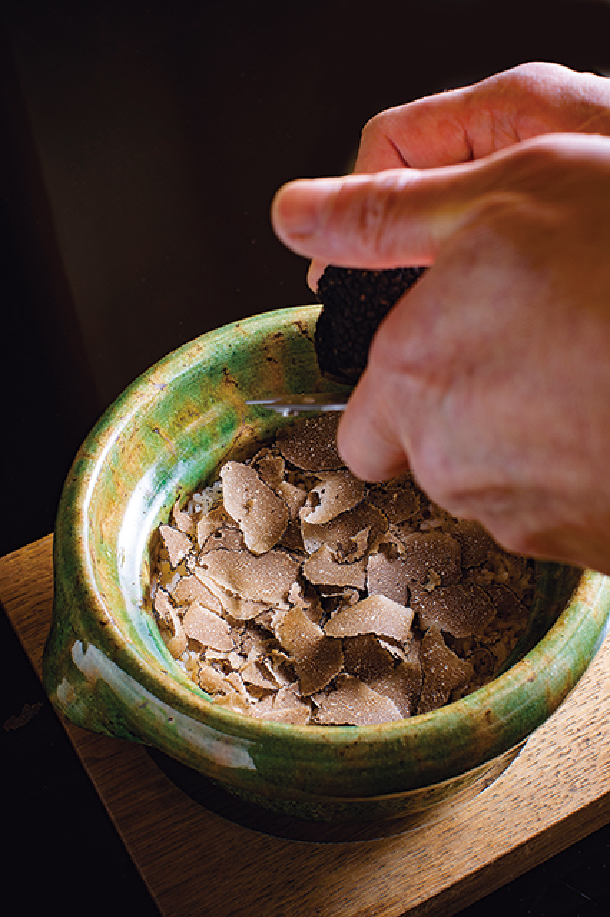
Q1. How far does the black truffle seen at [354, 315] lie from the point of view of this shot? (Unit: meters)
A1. 0.374 meters.

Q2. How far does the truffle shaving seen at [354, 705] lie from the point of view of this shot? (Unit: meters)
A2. 0.414 meters.

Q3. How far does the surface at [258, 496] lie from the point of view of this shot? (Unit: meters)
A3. 0.475 meters.

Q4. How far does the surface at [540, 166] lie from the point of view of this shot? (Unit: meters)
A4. 0.315 meters.

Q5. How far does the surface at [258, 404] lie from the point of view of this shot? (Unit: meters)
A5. 0.484 meters.

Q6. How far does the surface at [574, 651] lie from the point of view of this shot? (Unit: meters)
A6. 0.385 meters.

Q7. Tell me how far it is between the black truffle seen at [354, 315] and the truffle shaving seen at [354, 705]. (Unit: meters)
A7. 0.132 meters.

